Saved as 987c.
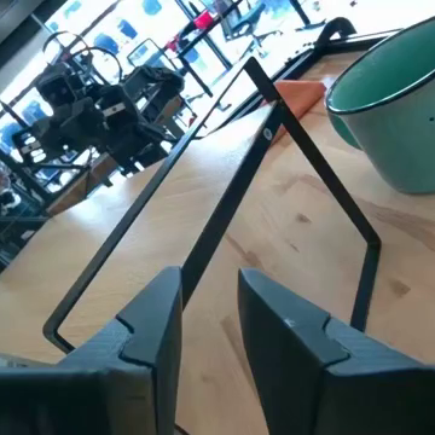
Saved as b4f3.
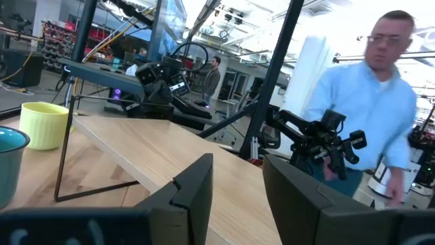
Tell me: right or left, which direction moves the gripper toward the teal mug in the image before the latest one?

right

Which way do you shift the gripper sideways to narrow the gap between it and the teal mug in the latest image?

left

